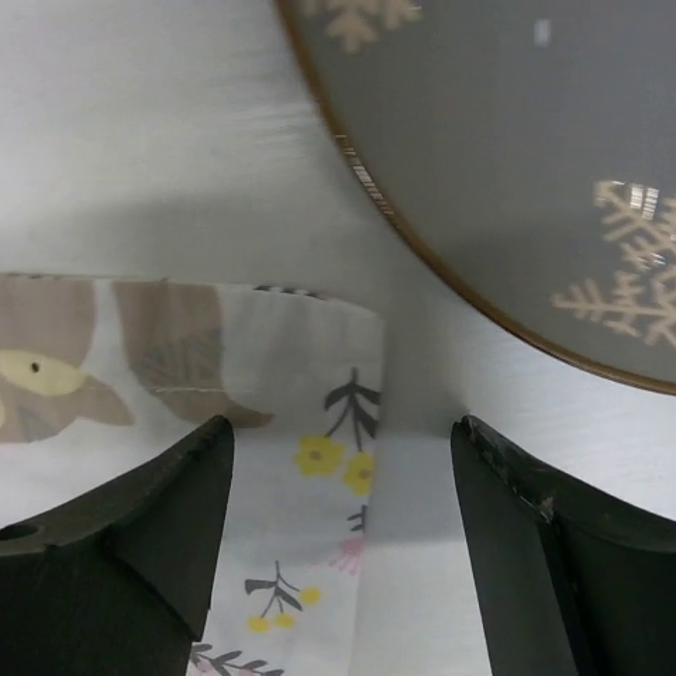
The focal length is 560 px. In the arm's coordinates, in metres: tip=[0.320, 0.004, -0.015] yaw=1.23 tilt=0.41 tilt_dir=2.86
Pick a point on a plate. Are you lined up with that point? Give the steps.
Plate: at (582, 161)
Going straight down, the gripper lands at: (341, 428)
Gap right in the picture ~ 0.048 m
Gap up in the picture ~ 0.070 m
Picture right, in the arm's axes = (cos(yaw), sin(yaw)) = (cos(1.23), sin(1.23)) = (0.334, 0.942)
Picture up, in the arm's axes = (-sin(yaw), cos(yaw)) = (-0.942, 0.334)
Move = gap right * picture right + gap up * picture up = 0.048 * (0.334, 0.942) + 0.070 * (-0.942, 0.334) = (-0.050, 0.069) m
Goal = tip + move = (0.320, 0.004) + (-0.050, 0.069) = (0.270, 0.073) m
Length of the move = sqrt((-0.050)**2 + 0.069**2) = 0.085 m
Lined up (within 0.02 m)? 0.085 >= 0.02, so no
